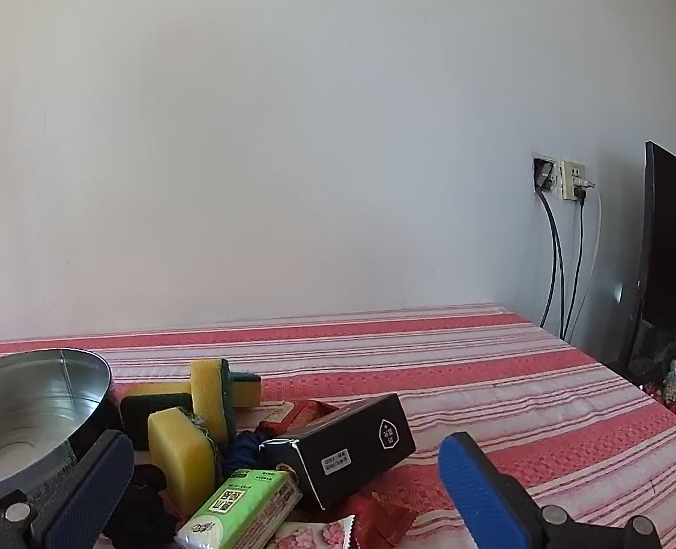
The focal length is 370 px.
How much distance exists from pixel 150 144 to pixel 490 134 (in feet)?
2.046

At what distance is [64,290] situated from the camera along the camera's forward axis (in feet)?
1.782

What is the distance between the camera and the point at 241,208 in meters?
0.591

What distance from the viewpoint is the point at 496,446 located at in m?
0.288

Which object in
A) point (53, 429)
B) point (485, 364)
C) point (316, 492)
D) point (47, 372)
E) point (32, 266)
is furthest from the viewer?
point (32, 266)

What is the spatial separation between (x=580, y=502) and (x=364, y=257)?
0.516m

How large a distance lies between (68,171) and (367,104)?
534 millimetres

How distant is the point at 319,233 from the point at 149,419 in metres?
0.445

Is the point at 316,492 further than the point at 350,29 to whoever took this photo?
No

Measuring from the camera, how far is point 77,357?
0.330 meters

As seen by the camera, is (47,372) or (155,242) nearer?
(47,372)

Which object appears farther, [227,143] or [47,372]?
[227,143]

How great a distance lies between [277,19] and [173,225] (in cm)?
40.9

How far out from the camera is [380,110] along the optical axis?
0.604 meters

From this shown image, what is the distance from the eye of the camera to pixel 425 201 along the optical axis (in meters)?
0.658

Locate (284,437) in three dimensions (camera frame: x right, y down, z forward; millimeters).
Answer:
(-33, 104, 220)

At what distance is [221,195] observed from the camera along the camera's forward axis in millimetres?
580

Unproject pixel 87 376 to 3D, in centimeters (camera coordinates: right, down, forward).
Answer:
(-27.0, 10.5, 32.5)

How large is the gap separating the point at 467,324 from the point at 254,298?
1.220 ft

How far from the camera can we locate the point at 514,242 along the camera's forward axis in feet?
2.357

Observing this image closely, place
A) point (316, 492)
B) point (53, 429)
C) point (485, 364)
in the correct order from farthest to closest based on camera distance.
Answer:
point (485, 364) → point (53, 429) → point (316, 492)

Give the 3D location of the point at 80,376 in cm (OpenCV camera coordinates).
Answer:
(-28.5, 10.7, 32.7)

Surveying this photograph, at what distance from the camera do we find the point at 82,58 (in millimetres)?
463
